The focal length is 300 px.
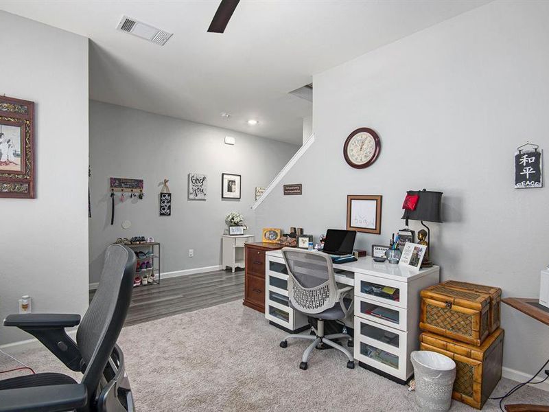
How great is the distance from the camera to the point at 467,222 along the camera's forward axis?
2.43 meters

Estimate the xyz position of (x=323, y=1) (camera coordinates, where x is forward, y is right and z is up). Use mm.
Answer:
(2340, 381, 1595)

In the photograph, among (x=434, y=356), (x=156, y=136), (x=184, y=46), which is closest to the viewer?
(x=434, y=356)

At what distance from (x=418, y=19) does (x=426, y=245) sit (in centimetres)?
190

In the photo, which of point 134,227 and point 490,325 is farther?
point 134,227

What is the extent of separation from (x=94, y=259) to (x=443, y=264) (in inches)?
183

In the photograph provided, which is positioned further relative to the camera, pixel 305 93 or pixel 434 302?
pixel 305 93

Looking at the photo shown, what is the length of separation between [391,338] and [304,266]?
2.72 ft

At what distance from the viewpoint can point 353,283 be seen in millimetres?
2467

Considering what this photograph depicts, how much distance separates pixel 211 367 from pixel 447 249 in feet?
7.08

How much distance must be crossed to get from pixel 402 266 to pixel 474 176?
35.5 inches

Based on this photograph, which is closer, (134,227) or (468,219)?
(468,219)

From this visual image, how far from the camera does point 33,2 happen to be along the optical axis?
238cm

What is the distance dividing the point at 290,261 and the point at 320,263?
0.30 meters

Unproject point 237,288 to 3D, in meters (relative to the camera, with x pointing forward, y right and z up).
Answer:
(4.64, -0.58, -1.28)

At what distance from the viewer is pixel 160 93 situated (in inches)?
166

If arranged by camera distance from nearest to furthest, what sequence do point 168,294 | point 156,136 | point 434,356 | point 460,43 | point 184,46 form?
1. point 434,356
2. point 460,43
3. point 184,46
4. point 168,294
5. point 156,136

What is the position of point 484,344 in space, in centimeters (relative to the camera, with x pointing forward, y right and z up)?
(199, 139, -91)

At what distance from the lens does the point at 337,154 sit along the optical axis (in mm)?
3364

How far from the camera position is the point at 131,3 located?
7.76ft

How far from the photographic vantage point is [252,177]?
6.60 meters

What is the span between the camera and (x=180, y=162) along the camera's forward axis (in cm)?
546

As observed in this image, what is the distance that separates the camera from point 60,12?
8.16 ft
